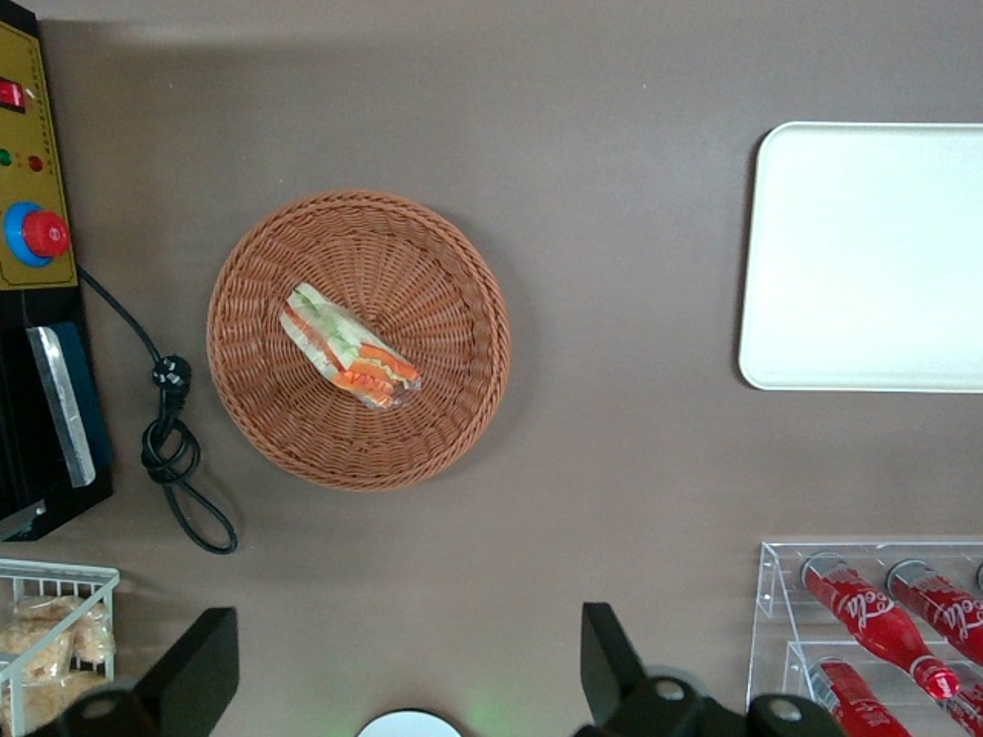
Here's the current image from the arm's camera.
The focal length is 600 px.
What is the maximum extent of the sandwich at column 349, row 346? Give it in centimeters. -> ~14.9cm
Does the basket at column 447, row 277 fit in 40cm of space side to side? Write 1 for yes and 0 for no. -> 1
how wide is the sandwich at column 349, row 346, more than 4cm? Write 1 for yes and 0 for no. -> 1
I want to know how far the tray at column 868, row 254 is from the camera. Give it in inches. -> ~23.7in
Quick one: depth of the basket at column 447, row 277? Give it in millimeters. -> ~598mm
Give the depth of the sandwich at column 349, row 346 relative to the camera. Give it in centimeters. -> ~50.4cm
